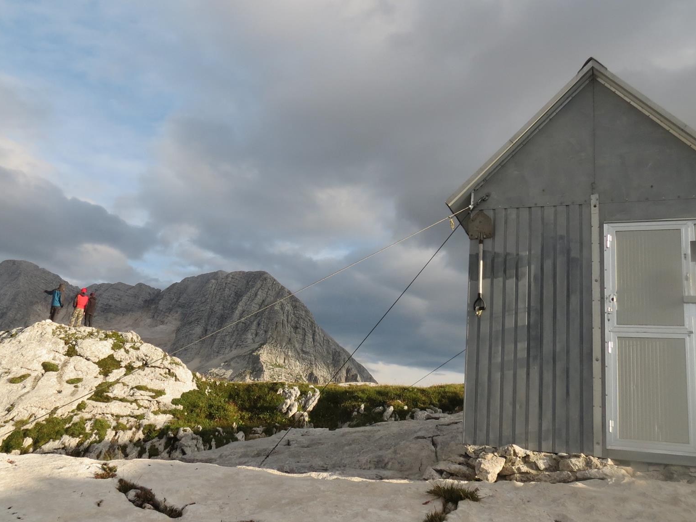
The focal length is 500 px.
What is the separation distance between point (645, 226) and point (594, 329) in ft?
6.82

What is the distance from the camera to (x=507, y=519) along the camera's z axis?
20.5ft

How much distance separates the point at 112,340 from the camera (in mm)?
19543

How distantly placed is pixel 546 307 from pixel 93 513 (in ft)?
25.8

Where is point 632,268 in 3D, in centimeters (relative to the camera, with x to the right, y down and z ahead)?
(502, 13, 913)

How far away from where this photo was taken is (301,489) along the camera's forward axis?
7278 mm

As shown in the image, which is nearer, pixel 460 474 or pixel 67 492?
pixel 67 492

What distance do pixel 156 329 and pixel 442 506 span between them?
56064mm

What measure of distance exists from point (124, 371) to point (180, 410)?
2721 mm

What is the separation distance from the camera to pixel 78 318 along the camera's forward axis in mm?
23008

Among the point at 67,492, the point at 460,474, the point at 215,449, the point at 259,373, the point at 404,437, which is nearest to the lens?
the point at 67,492

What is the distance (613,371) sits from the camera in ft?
28.9

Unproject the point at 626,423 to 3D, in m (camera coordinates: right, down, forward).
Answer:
(4.67, 2.74, 8.66)

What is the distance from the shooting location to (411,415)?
18.5 metres

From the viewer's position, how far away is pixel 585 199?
9.57 metres

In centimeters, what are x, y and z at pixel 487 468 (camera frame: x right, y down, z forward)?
(231, 346, 842)

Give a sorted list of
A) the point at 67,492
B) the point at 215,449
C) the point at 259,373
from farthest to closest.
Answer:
the point at 259,373 → the point at 215,449 → the point at 67,492

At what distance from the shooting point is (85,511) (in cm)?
566

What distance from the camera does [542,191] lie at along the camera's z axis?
32.3 feet

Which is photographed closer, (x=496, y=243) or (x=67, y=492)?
(x=67, y=492)

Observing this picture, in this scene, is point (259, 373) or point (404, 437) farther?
point (259, 373)

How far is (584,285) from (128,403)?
49.2ft

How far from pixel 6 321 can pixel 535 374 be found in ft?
202
